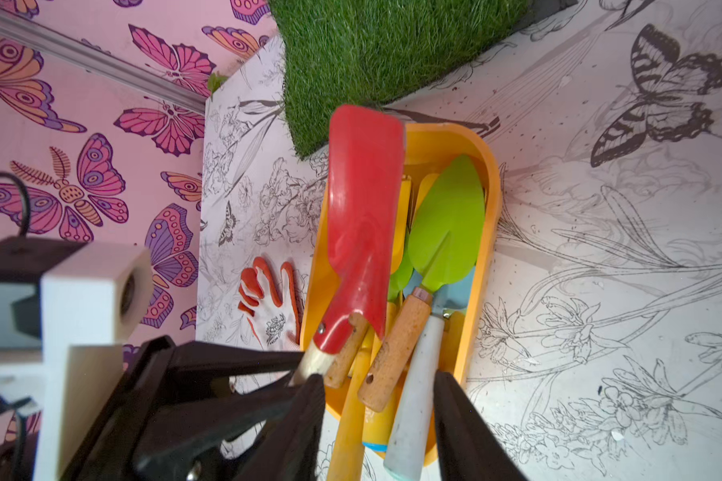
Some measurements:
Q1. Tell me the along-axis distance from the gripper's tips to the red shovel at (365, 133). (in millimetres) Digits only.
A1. 67

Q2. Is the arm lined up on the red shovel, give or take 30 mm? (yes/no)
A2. No

